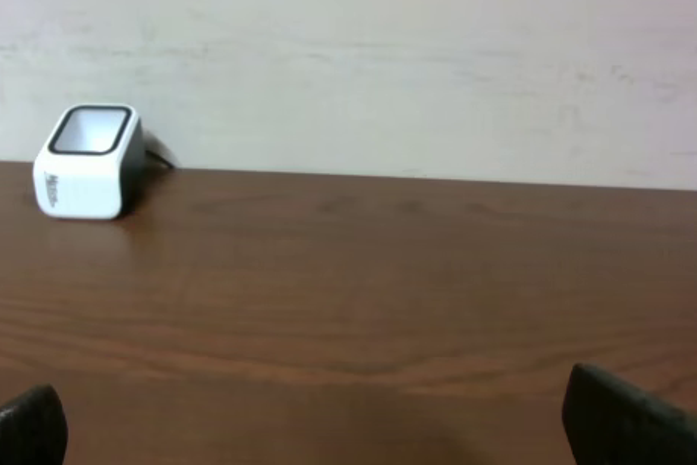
1. how far left-right is the scanner seen at (88, 163) relative to the hand
In cm, please.
20.8 centimeters to the left
2. Forward distance along the tool axis, fingertips to the scanner seen at (88, 163)? In cm, please.
38.9 centimeters
